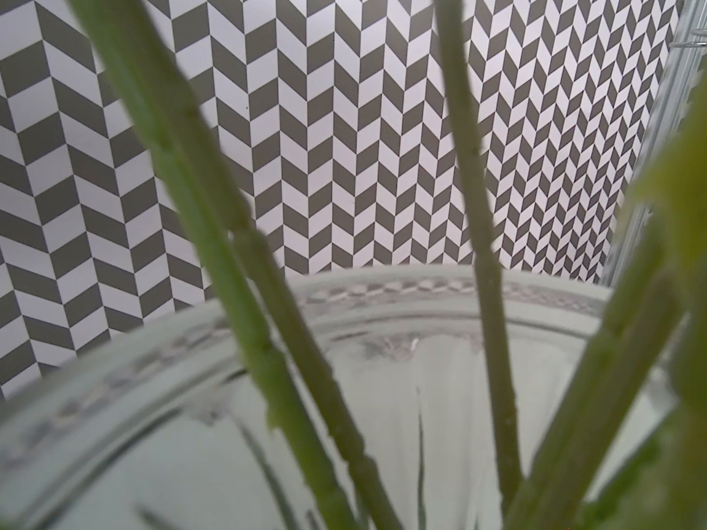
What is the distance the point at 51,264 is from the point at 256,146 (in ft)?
0.611

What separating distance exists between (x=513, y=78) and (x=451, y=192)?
0.482 ft

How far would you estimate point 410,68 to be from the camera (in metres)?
0.437

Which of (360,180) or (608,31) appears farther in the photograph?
(608,31)

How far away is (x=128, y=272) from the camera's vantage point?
0.385 metres

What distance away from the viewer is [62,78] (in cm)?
32.4

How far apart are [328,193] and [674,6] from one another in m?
0.608

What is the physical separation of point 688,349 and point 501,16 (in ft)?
1.625

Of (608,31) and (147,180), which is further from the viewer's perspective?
(608,31)

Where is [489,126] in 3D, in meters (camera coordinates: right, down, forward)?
(0.172, -0.159, 0.502)

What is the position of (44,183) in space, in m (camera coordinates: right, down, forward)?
(-0.226, -0.056, 0.338)

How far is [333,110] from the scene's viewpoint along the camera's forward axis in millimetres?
419

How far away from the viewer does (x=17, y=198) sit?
0.332 metres

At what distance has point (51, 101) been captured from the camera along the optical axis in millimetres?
325

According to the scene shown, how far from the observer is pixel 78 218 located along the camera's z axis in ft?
1.165

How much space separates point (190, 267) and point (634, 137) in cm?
70.5

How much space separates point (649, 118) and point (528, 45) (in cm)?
34.6

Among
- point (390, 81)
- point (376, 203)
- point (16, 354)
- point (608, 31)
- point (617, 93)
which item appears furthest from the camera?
point (617, 93)

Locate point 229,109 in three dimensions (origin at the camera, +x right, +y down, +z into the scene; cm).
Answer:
(-10.4, -12.5, 37.9)

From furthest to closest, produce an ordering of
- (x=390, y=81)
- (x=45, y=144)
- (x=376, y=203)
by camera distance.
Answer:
(x=376, y=203)
(x=390, y=81)
(x=45, y=144)

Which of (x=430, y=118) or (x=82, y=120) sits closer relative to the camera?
(x=82, y=120)

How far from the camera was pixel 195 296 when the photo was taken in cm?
42.1

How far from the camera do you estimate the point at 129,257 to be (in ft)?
1.253
